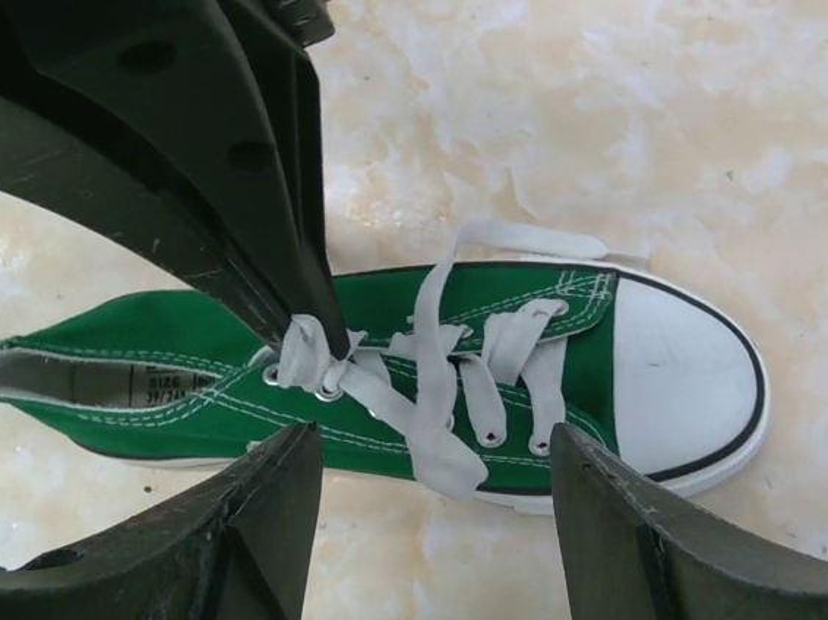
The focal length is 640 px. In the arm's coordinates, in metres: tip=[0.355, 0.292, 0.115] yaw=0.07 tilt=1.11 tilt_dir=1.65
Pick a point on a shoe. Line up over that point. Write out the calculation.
Shoe: pixel (552, 335)
Spot straight below the gripper: (433, 452)
Offset right in the picture ≈ 0.038 m
Offset up in the picture ≈ 0.040 m
Picture right, in the arm's axes = (cos(yaw), sin(yaw)) = (cos(0.07), sin(0.07)) = (0.998, 0.070)
Picture up, in the arm's axes = (-sin(yaw), cos(yaw)) = (-0.070, 0.998)
Move = offset right · picture right + offset up · picture up = 0.038 · (0.998, 0.070) + 0.040 · (-0.070, 0.998) = (0.035, 0.043) m
New position = tip + move = (0.355, 0.292) + (0.035, 0.043) = (0.390, 0.335) m
Length of the move = √(0.035² + 0.043²) = 0.055 m
Lined up before moving (within 0.02 m)? 0.055 ≥ 0.02, so no
